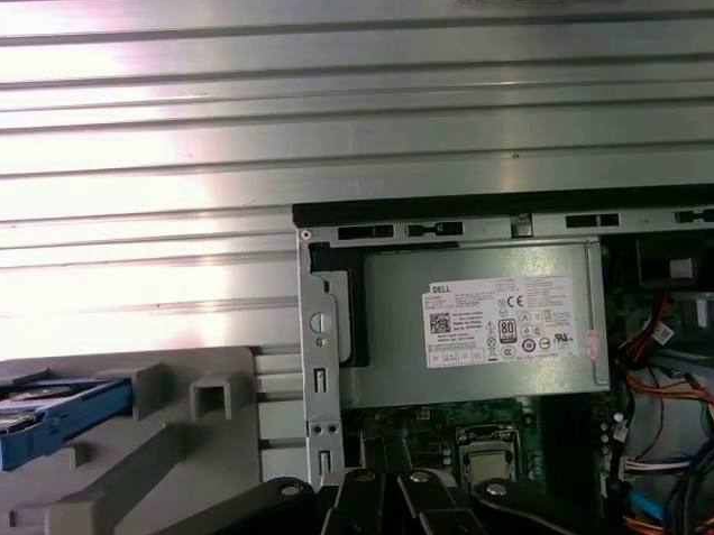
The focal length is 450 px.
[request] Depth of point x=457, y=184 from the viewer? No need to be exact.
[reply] ~387 millimetres
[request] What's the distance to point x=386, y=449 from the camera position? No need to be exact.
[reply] ~137 millimetres
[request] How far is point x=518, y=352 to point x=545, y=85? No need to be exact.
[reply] ~279 millimetres
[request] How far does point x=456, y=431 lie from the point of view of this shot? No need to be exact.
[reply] ~355 millimetres
